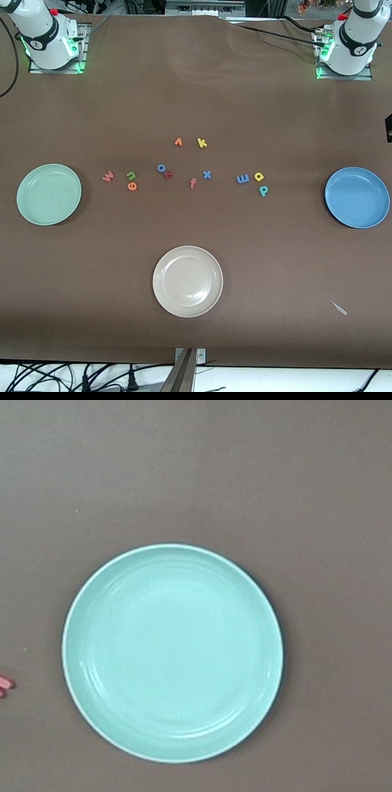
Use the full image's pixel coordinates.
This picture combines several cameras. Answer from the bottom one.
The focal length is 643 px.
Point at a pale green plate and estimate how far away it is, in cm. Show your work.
Location: (172, 652)
Edges: (62, 653), (283, 653)
Size in pixels = 283 - 62 = 221 px
Physical size ≈ 20.0 cm
Depth = focal length × physical size / size in pixels = 643 × 20.0 / 221 = 58.2 cm
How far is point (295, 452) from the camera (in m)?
0.566
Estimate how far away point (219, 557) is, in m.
0.558
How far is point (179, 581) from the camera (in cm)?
58.0
